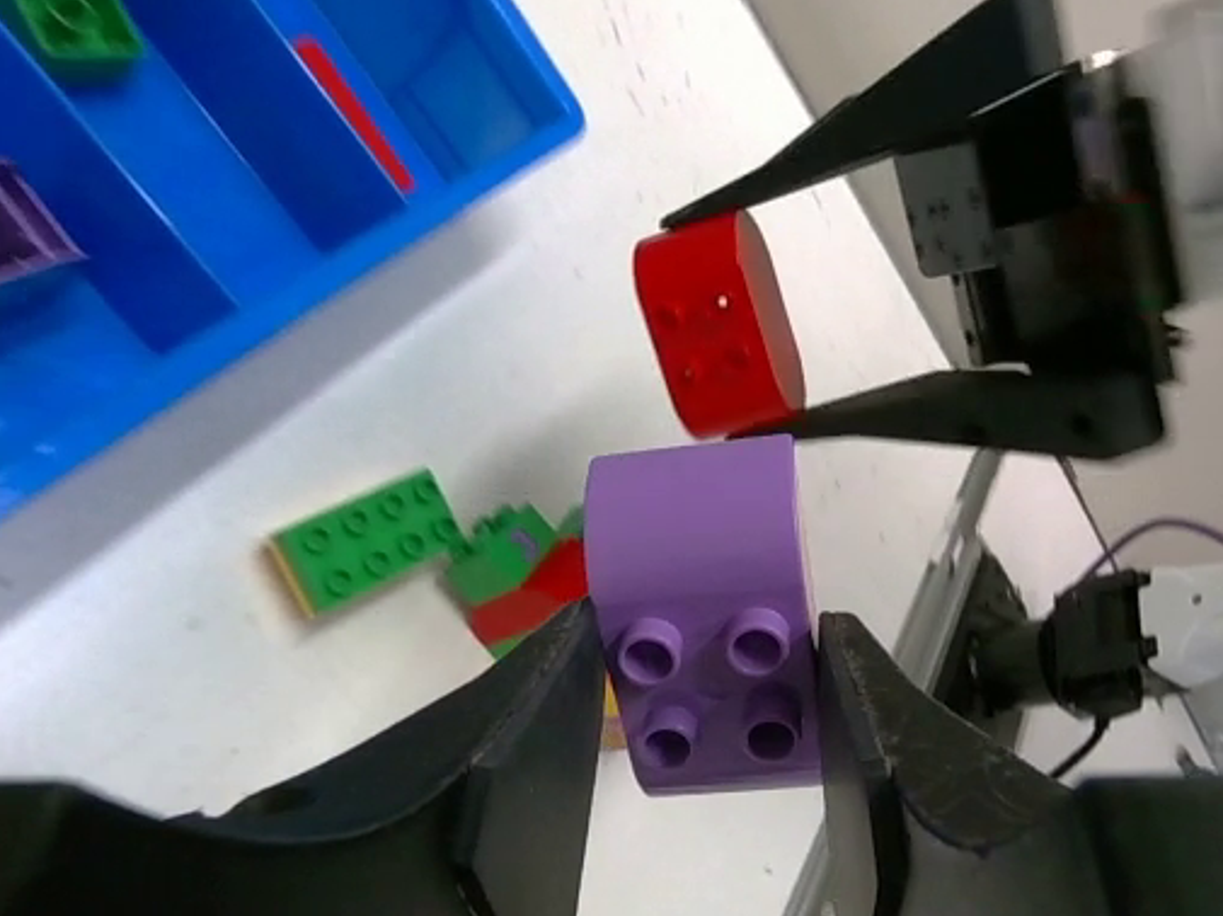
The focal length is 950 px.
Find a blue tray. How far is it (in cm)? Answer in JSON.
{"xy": [221, 197], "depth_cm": 35.4}
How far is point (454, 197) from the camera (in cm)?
33.5
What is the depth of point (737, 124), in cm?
64.3
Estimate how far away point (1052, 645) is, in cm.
64.6
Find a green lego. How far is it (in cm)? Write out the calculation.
Location: (362, 544)
Endpoints: (287, 580), (447, 503)
Span in the image = sqrt((447 - 287)^2 + (580 - 503)^2) = 178 px
Real span: about 6.4 cm
Distance = focal length * real span / span in the image = 950 * 6.4 / 178 = 34.2 cm
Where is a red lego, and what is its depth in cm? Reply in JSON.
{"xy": [705, 282], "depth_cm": 26.4}
